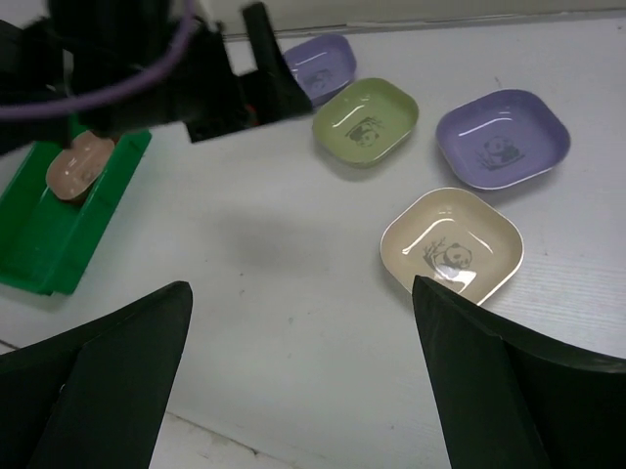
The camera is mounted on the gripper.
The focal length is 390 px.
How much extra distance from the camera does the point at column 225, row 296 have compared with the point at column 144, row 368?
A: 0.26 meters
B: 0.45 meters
B: 0.45 meters
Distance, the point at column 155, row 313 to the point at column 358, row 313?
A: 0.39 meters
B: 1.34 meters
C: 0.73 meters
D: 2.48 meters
A: 0.39 meters
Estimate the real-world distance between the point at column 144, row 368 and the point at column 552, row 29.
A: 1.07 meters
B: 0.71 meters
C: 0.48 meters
B: 0.71 meters
